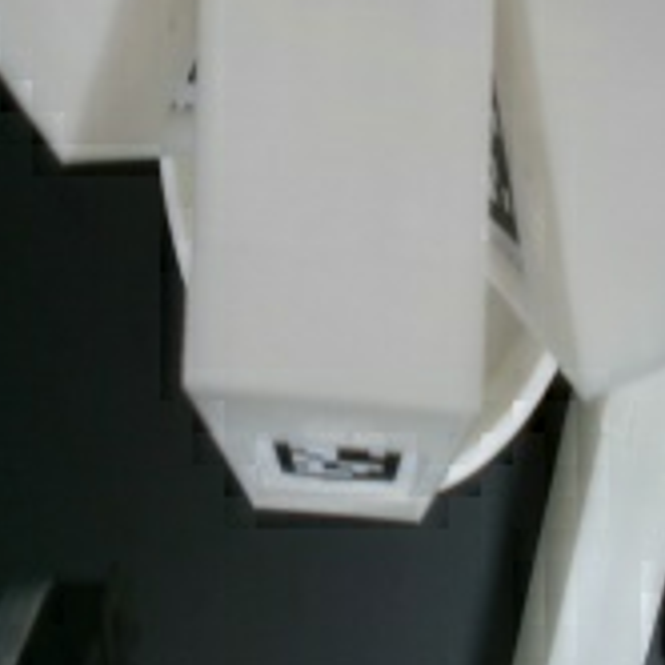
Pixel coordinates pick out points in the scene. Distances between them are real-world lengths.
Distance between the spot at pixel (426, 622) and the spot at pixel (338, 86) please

134 millimeters

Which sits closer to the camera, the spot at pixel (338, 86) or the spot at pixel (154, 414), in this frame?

The spot at pixel (338, 86)

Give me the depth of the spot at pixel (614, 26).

70 millimeters

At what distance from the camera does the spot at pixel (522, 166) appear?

86 millimeters

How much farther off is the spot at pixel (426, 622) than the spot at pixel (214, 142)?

113 millimeters

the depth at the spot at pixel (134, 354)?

195 millimeters

